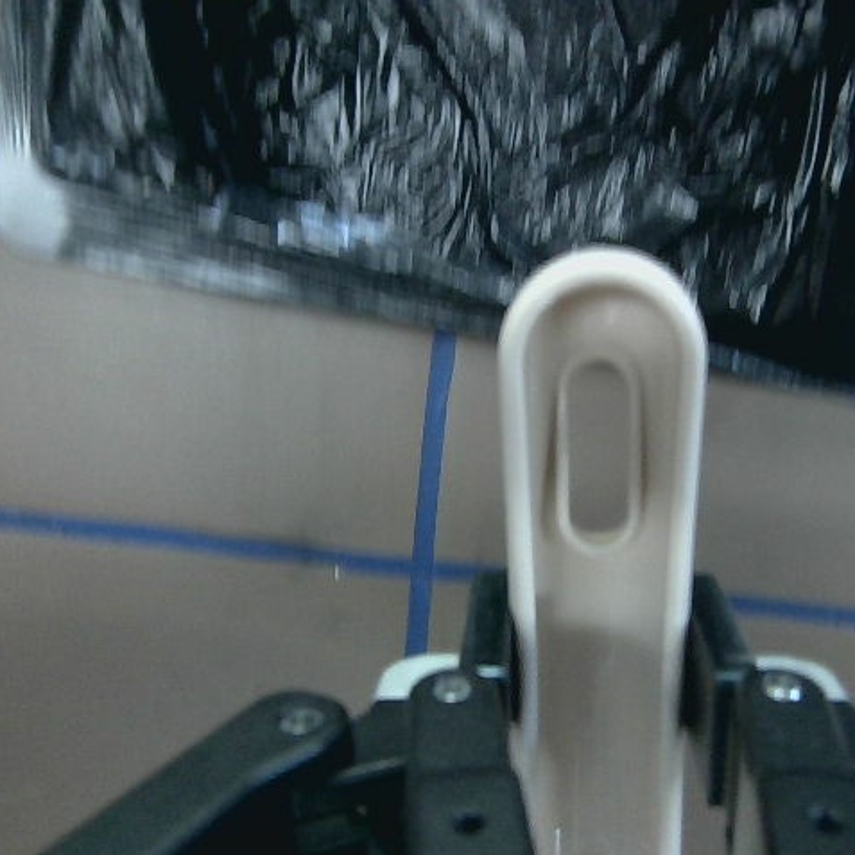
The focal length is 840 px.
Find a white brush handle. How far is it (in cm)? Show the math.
Pixel: (601, 341)
Endpoints: (509, 554), (692, 554)
Size in pixels = 692 − 509 = 183 px
Physical size ≈ 3.1 cm
Distance from the camera = focal length × physical size / size in pixels = 840 × 3.1 / 183 = 14.2 cm
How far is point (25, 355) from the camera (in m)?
0.368
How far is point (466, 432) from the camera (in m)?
0.376
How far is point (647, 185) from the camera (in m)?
0.357
